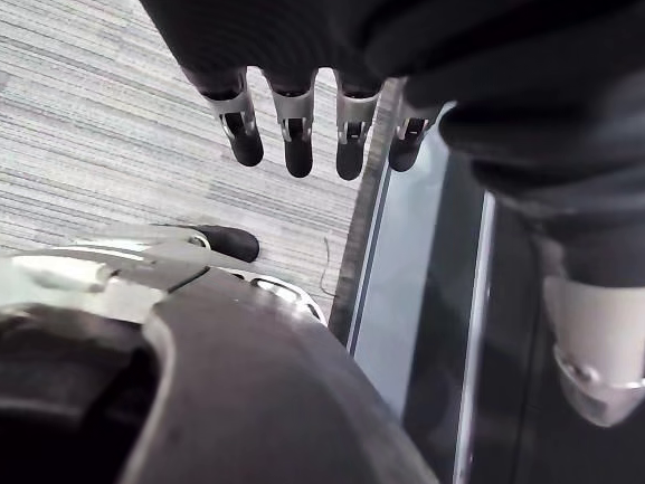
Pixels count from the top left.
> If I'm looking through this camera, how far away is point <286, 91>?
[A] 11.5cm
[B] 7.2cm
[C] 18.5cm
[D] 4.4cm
[A]
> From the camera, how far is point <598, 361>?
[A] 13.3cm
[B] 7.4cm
[B]
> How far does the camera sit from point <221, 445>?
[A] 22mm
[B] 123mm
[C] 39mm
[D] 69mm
[D]
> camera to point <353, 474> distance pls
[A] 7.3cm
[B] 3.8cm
[A]
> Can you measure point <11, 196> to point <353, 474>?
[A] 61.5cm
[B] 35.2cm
[A]
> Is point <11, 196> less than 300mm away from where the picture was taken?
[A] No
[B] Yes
[A]
